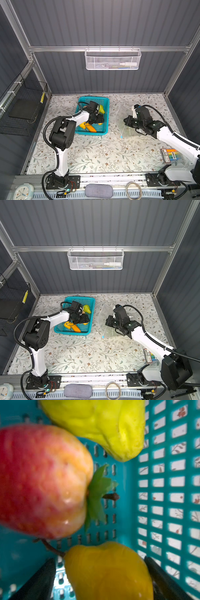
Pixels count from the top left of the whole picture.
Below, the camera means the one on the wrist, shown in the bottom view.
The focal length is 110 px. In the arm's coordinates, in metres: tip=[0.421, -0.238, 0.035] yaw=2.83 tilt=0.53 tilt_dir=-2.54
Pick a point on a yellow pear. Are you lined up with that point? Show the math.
Yellow pear: at (109, 573)
Going straight down, the gripper lands at: (92, 554)
Error right in the picture ≈ -0.004 m
Error up in the picture ≈ 0.012 m (measured parallel to the ground, though from here the point appears below the landing spot)
Picture right, in the arm's axes = (cos(yaw), sin(yaw)) = (cos(2.83), sin(2.83)) = (-0.952, 0.307)
Picture up, in the arm's axes = (-sin(yaw), cos(yaw)) = (-0.307, -0.952)
Move = error right × picture right + error up × picture up = -0.004 × (-0.952, 0.307) + 0.012 × (-0.307, -0.952) = (0.000, -0.013) m
Goal = tip + move = (0.421, -0.238) + (0.000, -0.013) = (0.421, -0.251) m
Length of the move = √(0.000² + (-0.013)²) = 0.013 m
Lined up (within 0.02 m)? 0.013 < 0.02, so yes
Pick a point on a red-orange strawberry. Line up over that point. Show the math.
Red-orange strawberry: at (22, 481)
Going straight down, the gripper lands at: (92, 554)
Error right in the picture ≈ -0.044 m
Error up in the picture ≈ 0.061 m
Picture right, in the arm's axes = (cos(yaw), sin(yaw)) = (cos(2.83), sin(2.83)) = (-0.952, 0.307)
Picture up, in the arm's axes = (-sin(yaw), cos(yaw)) = (-0.307, -0.952)
Move = error right × picture right + error up × picture up = -0.044 × (-0.952, 0.307) + 0.061 × (-0.307, -0.952) = (0.023, -0.072) m
Goal = tip + move = (0.421, -0.238) + (0.023, -0.072) = (0.444, -0.310) m
Length of the move = √(0.023² + (-0.072)²) = 0.076 m
Lined up before moving (within 0.02 m)? 0.076 ≥ 0.02, so no
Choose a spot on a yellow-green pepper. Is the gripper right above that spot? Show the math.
Yellow-green pepper: at (98, 425)
Going straight down, the gripper lands at: (92, 554)
Error right in the picture ≈ -0.008 m (measured parallel to the ground, though from here the point appears right of the landing spot)
Error up in the picture ≈ 0.091 m
Picture right, in the arm's axes = (cos(yaw), sin(yaw)) = (cos(2.83), sin(2.83)) = (-0.952, 0.307)
Picture up, in the arm's axes = (-sin(yaw), cos(yaw)) = (-0.307, -0.952)
Move = error right × picture right + error up × picture up = -0.008 × (-0.952, 0.307) + 0.091 × (-0.307, -0.952) = (-0.020, -0.089) m
Goal = tip + move = (0.421, -0.238) + (-0.020, -0.089) = (0.401, -0.327) m
Length of the move = √((-0.020)² + (-0.089)²) = 0.091 m
Lined up (within 0.02 m)? 0.091 ≥ 0.02, so no
